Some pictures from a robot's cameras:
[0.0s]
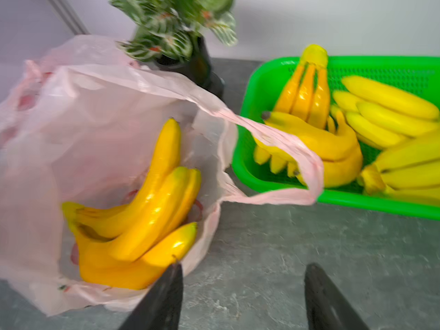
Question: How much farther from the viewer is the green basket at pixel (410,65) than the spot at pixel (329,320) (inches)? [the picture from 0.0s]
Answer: 11.2 inches.

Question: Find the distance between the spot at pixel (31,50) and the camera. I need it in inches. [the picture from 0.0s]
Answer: 27.3 inches.

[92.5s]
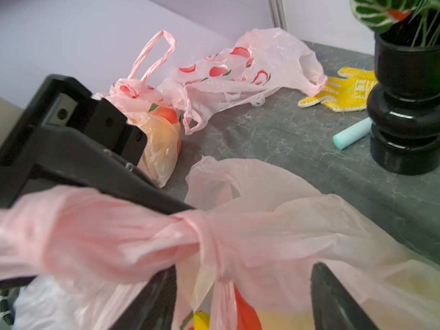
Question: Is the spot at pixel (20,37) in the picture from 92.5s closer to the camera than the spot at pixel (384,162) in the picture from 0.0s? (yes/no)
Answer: No.

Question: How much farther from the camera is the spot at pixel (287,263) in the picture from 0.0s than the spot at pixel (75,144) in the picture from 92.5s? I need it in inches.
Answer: 9.3 inches.

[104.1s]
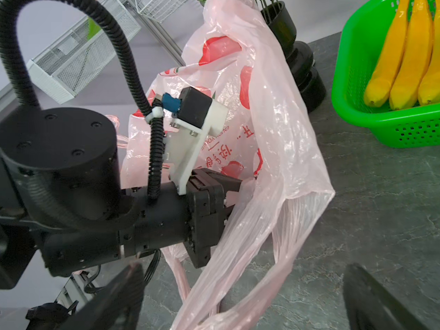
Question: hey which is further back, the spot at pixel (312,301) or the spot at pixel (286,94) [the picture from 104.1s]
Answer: The spot at pixel (312,301).

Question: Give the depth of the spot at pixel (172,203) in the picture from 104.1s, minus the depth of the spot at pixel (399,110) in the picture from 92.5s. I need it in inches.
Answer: -2.6 inches.

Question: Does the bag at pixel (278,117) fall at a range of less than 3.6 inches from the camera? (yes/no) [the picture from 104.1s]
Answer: No.

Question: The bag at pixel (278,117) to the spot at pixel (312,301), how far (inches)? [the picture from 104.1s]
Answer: 8.9 inches.

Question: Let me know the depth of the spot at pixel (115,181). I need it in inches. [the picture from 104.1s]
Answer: 6.2 inches.

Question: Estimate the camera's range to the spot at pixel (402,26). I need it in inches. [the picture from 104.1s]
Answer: 12.8 inches.

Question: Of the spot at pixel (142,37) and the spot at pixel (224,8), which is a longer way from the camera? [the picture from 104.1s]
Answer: The spot at pixel (142,37).

